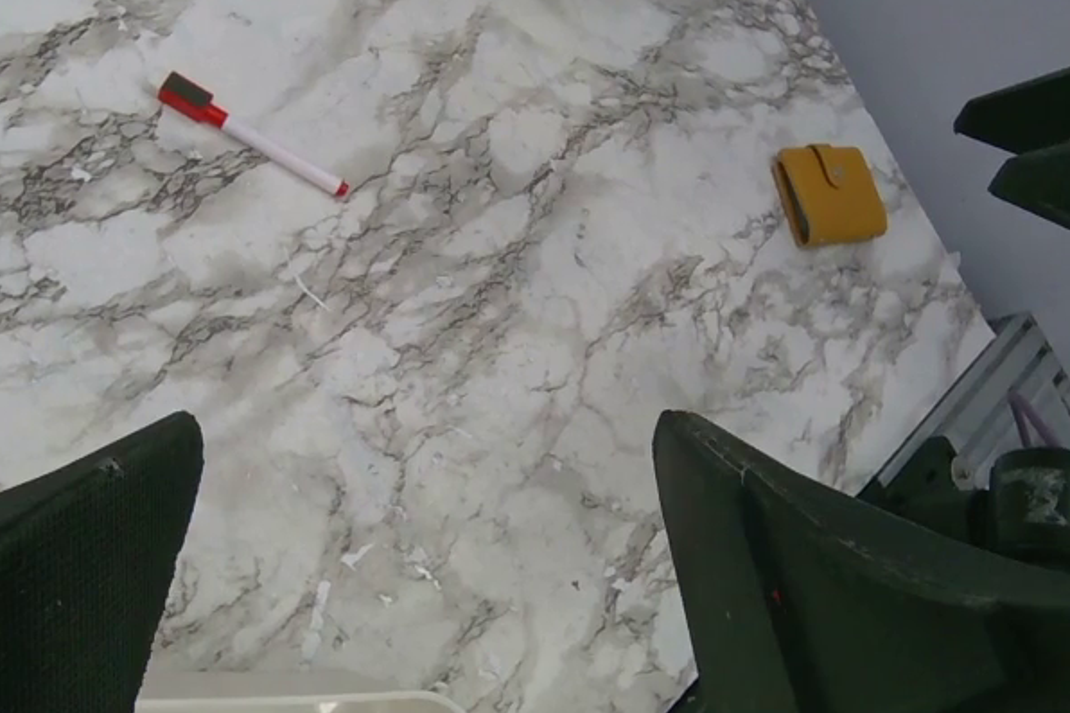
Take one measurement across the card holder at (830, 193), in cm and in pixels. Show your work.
Actual span ≈ 8.3 cm
Opposite edges: (817, 143), (843, 242)
Span in the image = √((843 − 817)² + (242 − 143)²) = 102 px
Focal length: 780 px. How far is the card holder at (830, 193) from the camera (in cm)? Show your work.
Depth = focal length × actual span ÷ span in the image = 780 × 8.3 ÷ 102 = 63.5 cm
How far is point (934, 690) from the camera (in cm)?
6.4
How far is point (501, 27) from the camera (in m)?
0.516
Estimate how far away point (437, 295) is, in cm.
43.8
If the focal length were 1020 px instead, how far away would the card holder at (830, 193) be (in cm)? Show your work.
Depth = focal length × actual span ÷ span in the image = 1020 × 8.3 ÷ 102 = 83.0 cm
